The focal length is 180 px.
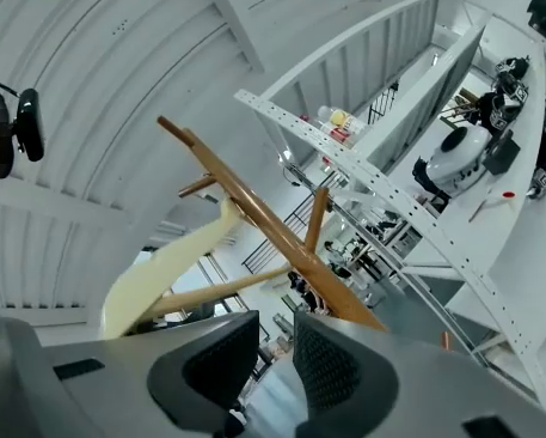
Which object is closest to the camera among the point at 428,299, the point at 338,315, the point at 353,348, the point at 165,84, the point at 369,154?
the point at 353,348

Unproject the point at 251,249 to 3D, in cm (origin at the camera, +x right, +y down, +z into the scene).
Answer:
(-75.4, 106.7, 625.6)

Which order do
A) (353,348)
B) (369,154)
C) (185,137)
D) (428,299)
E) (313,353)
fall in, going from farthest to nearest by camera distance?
(428,299), (369,154), (185,137), (313,353), (353,348)

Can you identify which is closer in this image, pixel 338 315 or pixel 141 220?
pixel 338 315

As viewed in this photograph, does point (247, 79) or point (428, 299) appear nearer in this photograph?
point (428, 299)

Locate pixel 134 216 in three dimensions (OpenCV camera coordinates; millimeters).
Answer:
(-1459, -33, 1653)

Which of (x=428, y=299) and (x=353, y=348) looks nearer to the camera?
(x=353, y=348)

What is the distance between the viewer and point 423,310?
1453 millimetres

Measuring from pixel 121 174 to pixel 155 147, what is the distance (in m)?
0.39

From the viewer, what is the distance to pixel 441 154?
2.176ft

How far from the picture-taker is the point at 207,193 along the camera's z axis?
4668 mm

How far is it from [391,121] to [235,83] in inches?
64.34

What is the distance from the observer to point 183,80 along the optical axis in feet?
3.90

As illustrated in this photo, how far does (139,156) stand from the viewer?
1.35m

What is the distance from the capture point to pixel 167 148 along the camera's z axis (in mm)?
1503

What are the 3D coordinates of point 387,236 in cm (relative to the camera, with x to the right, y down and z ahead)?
(126.1, 19.1, 178.5)

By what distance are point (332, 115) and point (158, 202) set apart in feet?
6.24

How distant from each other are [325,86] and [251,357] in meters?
0.96

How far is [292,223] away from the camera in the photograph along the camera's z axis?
20.448 feet

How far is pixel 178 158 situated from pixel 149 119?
1.559 feet

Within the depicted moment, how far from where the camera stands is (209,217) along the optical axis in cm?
536.3

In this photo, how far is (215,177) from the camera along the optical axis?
0.991 feet

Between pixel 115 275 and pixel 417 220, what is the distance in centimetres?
286.5
